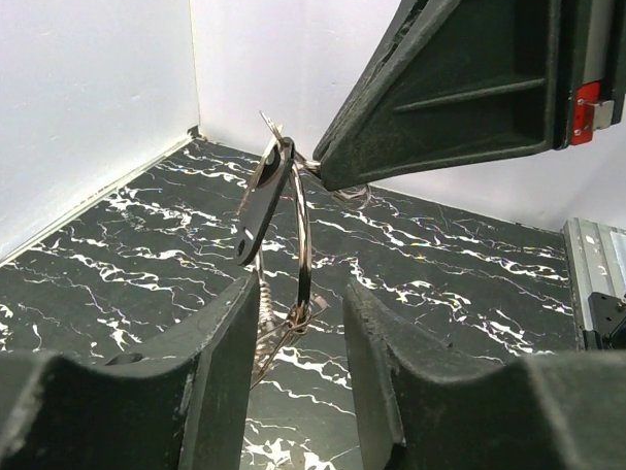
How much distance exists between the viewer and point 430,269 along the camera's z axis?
0.572m

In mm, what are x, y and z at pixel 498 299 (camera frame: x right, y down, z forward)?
(245, 85, 536)

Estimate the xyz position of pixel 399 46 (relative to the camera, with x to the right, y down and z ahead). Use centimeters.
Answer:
(2.9, -6.3, 13.5)

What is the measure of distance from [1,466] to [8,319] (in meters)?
0.535

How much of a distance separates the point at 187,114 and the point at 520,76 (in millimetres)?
810

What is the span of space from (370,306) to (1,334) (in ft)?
1.602

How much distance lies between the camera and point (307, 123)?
77.2 centimetres

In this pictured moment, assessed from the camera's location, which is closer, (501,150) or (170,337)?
(170,337)

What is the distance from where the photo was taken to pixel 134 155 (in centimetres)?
73.1

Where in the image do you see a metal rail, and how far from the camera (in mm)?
(600,275), 590 mm

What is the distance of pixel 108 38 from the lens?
2.019 feet

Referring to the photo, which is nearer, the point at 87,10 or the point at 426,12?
the point at 426,12

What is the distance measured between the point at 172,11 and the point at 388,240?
555mm

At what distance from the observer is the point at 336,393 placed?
41.1cm

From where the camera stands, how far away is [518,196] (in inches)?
27.99

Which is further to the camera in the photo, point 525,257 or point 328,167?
point 525,257

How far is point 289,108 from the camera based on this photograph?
772 mm

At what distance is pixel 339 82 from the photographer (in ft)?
2.310

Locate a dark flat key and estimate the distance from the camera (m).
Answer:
(259,207), 0.147 m
